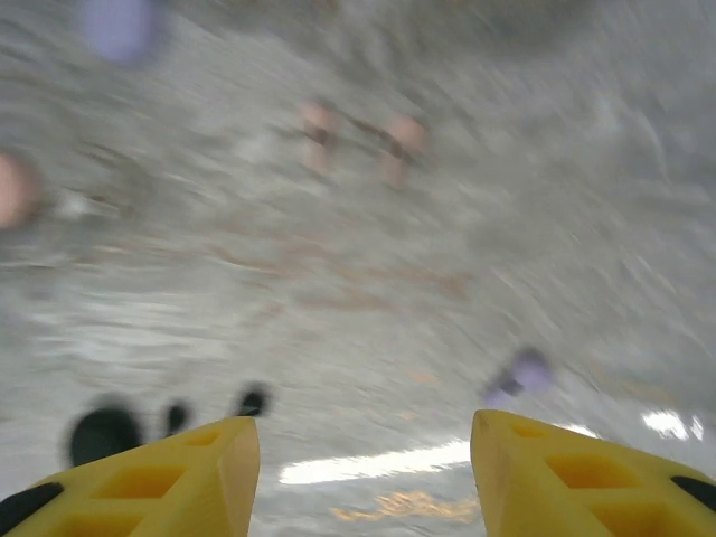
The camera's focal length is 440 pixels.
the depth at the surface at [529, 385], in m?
0.203 m

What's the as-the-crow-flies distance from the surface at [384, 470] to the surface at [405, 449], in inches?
0.7 in

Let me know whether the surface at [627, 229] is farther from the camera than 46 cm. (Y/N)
N

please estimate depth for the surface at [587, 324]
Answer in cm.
19.5 cm

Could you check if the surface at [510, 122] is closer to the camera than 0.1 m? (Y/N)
N

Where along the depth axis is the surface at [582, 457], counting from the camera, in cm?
7.1 cm

